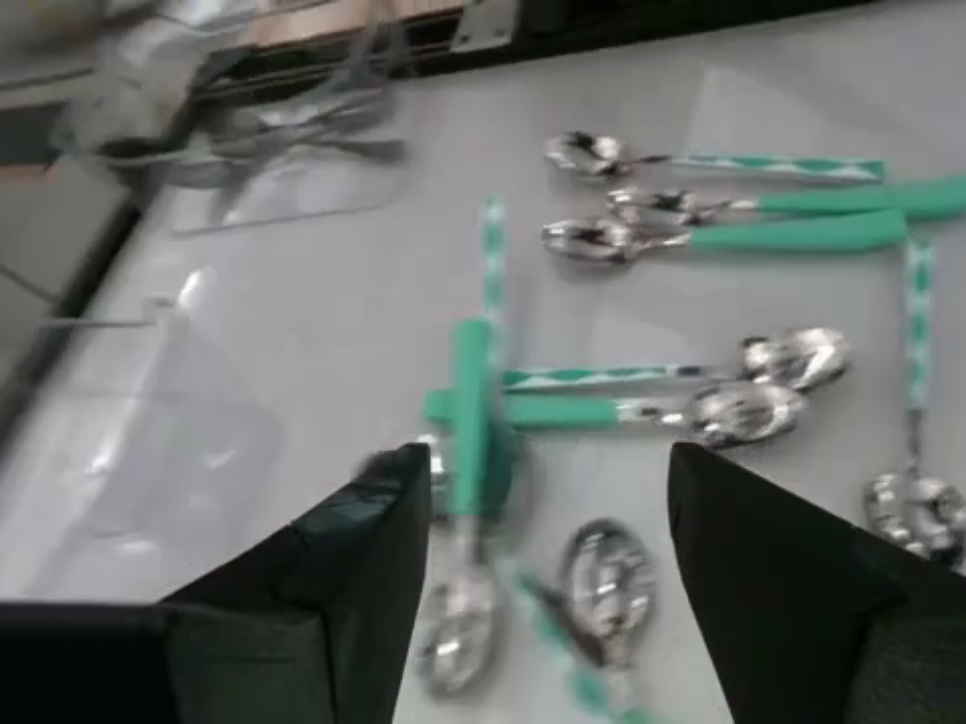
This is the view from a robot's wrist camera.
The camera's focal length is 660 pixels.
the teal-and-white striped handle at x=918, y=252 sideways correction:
Right: 8.1 in.
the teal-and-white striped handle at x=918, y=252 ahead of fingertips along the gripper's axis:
9.0 in.
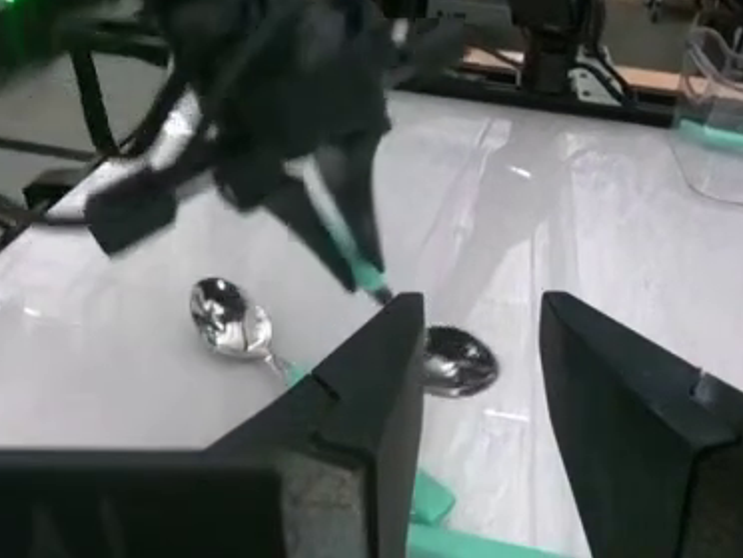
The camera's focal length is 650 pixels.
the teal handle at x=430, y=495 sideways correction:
Left: 0.2 in.
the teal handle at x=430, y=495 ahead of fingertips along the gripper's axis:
5.0 in.
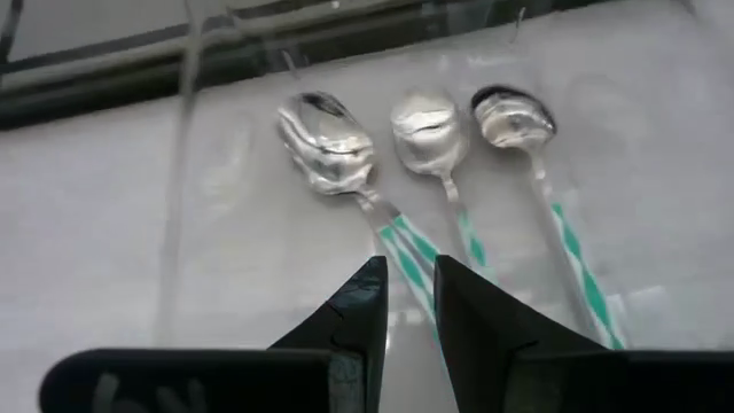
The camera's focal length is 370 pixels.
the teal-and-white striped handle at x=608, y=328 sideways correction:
Right: 3.6 in.
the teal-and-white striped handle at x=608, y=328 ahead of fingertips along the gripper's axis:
1.3 in.
